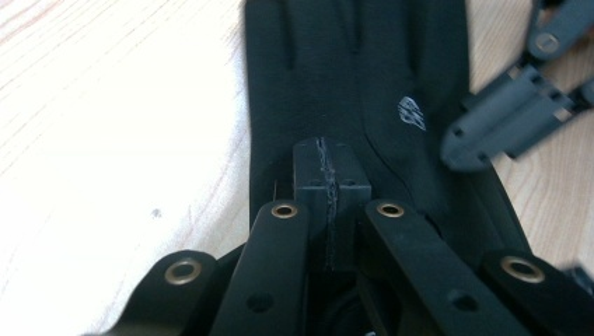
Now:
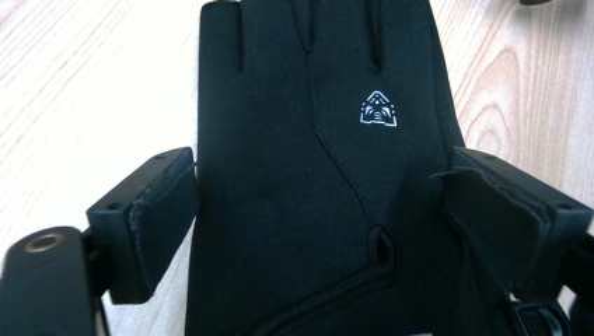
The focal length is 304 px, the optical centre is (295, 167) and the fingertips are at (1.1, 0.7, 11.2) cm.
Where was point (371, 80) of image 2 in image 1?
[409, 86]
